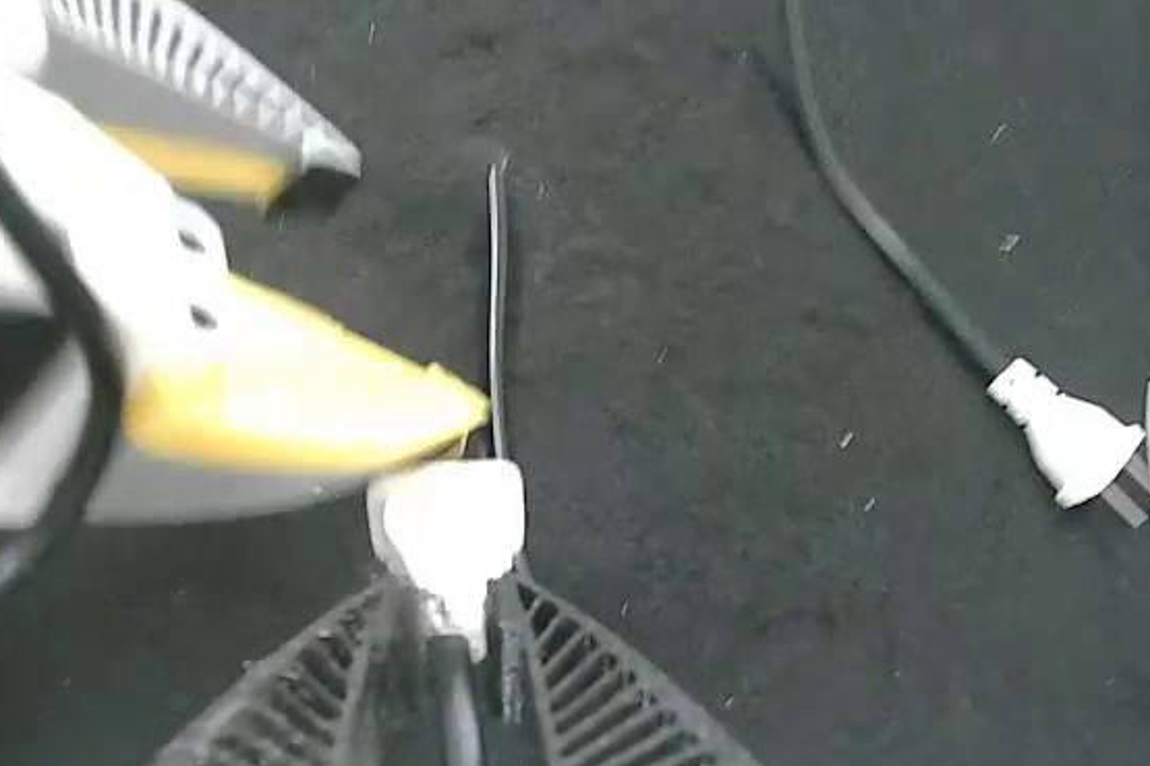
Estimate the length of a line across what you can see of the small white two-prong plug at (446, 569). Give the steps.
True size: about 2.4 cm
Edge pixels: (446, 462), (446, 632)
Apparent size = 632 - 462 = 170 px
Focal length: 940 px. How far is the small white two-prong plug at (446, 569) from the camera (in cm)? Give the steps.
Depth = focal length * true size / apparent size = 940 * 2.4 / 170 = 13.3 cm
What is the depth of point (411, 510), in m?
0.134
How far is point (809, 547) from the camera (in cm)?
23.8
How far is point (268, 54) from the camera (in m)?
0.245
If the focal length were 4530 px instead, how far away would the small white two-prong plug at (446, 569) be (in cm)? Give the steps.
Depth = focal length * true size / apparent size = 4530 * 2.4 / 170 = 64.0 cm
